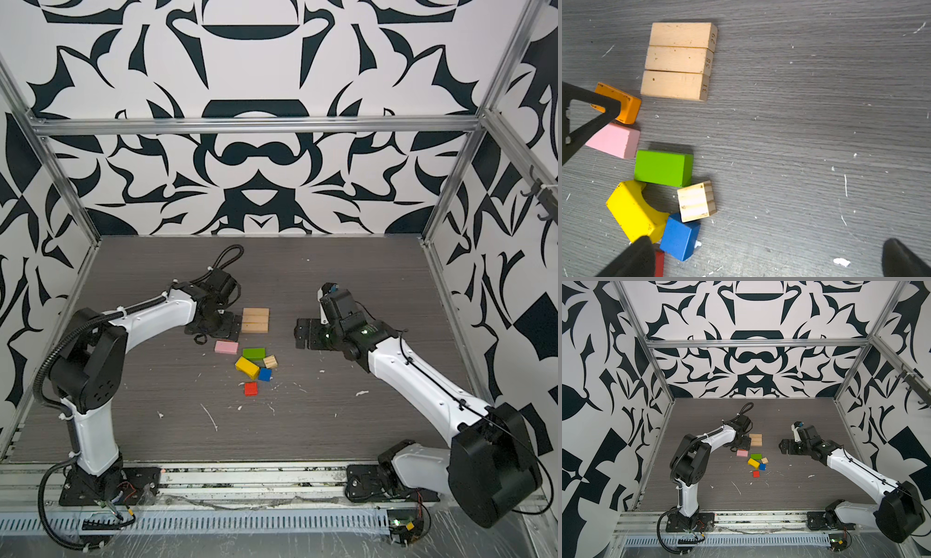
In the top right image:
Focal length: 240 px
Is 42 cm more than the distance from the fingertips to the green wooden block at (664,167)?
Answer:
Yes
